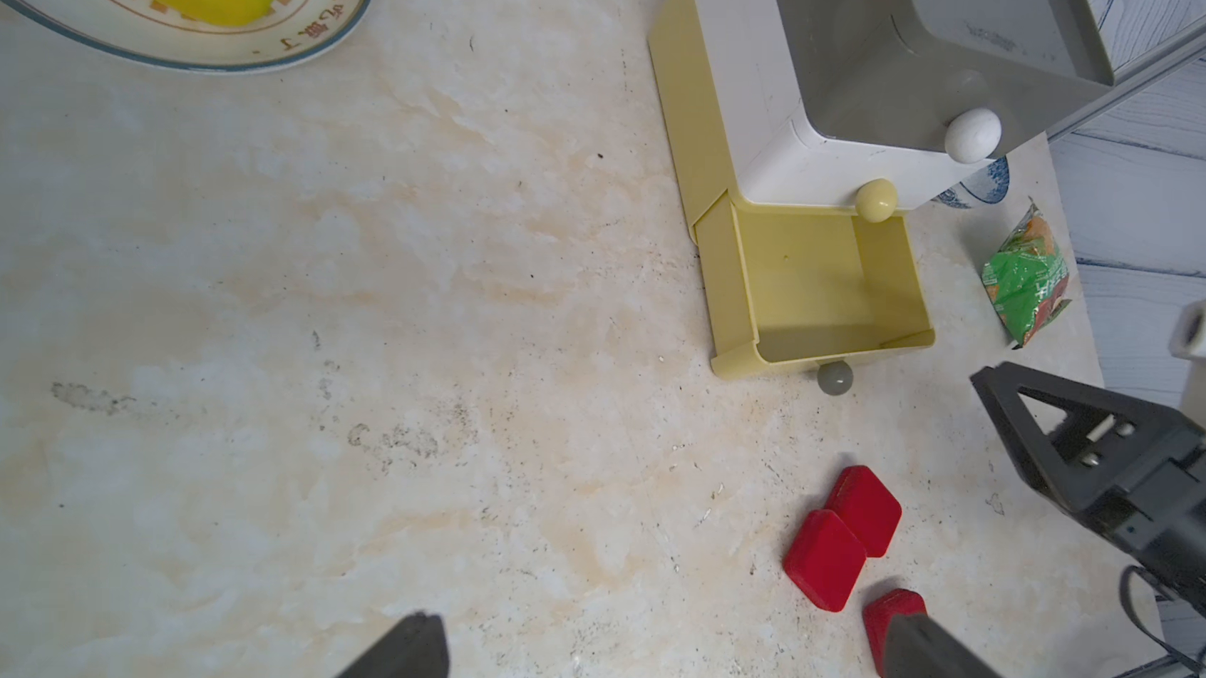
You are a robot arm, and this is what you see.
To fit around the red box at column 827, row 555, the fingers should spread 2.3 in.
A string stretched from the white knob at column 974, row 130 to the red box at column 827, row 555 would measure 11.2 in.
